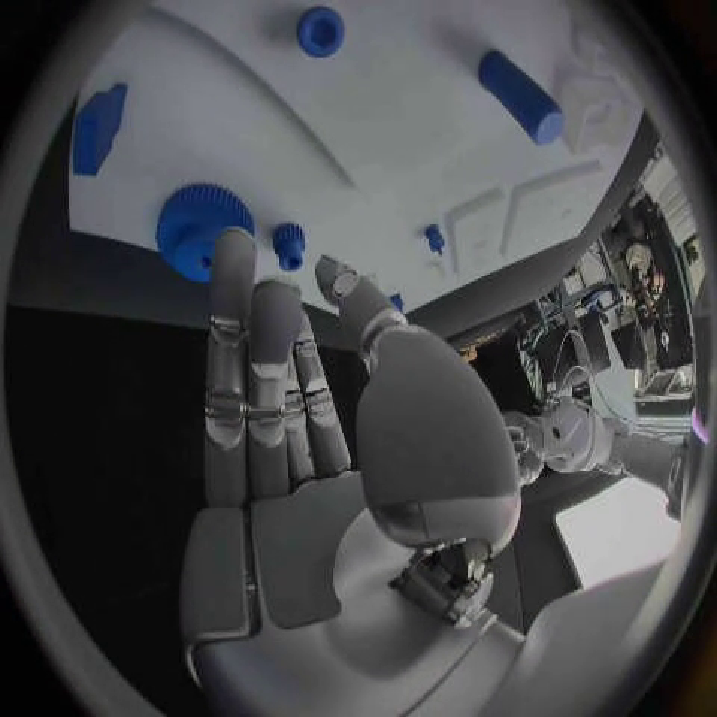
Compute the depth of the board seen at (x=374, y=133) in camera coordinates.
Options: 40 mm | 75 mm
75 mm
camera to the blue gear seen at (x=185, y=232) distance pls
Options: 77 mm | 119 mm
77 mm
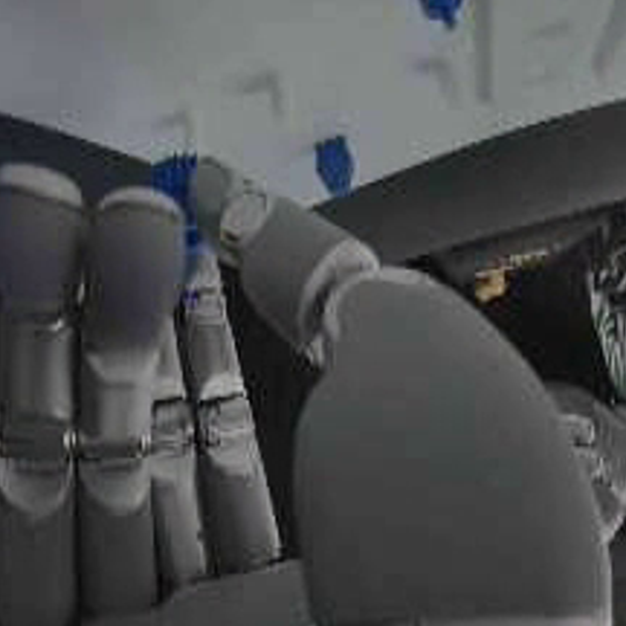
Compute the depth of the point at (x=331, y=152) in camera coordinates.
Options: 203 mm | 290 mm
203 mm
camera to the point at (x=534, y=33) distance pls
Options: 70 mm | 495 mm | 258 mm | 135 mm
135 mm
